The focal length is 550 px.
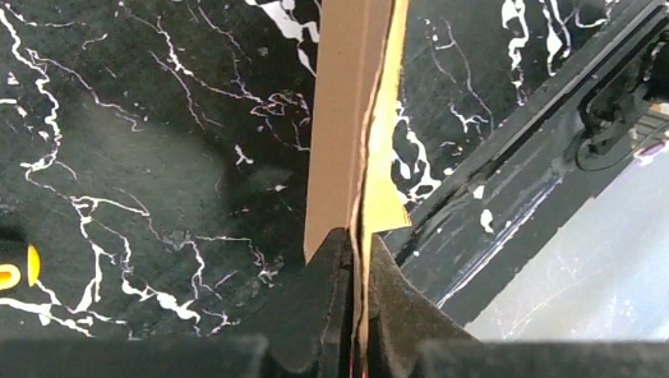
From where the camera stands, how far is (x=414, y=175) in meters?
0.410

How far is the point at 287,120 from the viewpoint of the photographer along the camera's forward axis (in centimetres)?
34.0

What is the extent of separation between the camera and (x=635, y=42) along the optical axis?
48.1 centimetres

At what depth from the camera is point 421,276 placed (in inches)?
18.15

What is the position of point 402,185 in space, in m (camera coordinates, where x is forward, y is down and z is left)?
(0.408, -0.003, -0.051)

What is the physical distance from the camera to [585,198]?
536 millimetres

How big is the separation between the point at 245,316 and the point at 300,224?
7.3 centimetres

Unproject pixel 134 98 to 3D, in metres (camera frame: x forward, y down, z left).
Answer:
(0.291, -0.047, 0.103)

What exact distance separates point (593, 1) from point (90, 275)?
0.420 metres

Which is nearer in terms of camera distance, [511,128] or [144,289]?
[144,289]

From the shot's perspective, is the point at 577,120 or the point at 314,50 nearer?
the point at 314,50

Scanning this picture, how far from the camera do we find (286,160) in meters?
0.350

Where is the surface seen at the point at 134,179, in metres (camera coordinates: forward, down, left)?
(0.307, -0.005, 0.109)

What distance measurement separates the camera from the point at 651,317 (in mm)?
725

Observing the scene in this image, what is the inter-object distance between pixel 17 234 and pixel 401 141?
240mm

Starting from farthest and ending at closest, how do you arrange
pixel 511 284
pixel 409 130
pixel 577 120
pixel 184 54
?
pixel 511 284 > pixel 577 120 > pixel 409 130 > pixel 184 54

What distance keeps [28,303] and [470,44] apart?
32.1 centimetres

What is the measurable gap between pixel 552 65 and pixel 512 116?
0.054 meters

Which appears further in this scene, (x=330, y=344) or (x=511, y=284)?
(x=511, y=284)

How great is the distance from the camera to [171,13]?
28.4 centimetres

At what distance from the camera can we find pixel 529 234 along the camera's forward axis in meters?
0.509

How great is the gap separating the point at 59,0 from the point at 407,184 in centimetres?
25.1

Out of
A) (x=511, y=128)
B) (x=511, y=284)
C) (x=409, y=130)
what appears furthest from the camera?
(x=511, y=284)
